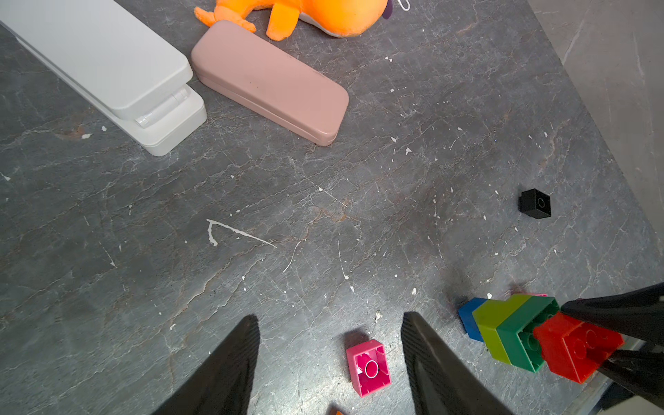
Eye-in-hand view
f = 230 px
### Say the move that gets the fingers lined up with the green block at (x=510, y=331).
Right by 15.6 cm and down by 9.9 cm

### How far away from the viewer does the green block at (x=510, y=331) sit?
~20.1 cm

